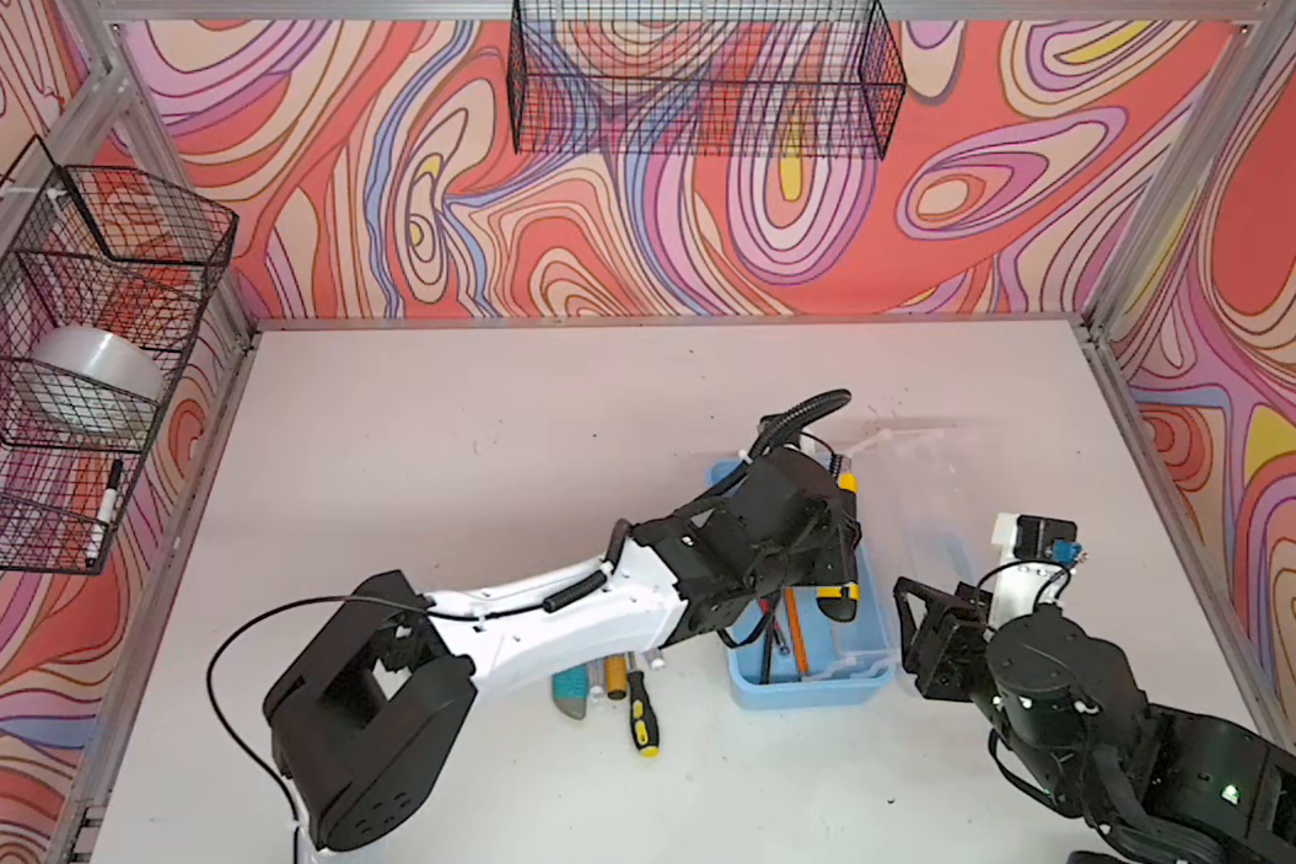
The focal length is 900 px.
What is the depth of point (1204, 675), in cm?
93.2
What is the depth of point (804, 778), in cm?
85.4
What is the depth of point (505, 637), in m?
0.507
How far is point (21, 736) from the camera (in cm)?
82.1
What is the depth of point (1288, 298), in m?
0.919
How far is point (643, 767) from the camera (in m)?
0.860
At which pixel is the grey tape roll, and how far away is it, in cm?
(98, 386), 71.2 cm
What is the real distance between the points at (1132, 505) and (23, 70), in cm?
124.9
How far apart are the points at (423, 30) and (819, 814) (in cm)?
88.8
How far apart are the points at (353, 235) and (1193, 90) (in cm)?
102.3
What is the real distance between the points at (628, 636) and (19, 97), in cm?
75.7
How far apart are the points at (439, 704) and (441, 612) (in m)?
0.060
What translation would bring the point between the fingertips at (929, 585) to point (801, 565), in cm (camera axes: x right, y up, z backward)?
-10.1, 1.4, -0.8
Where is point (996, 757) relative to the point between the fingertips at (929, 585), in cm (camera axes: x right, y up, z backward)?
1.0, -9.6, 11.0
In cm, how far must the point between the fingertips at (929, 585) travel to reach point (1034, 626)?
18.9
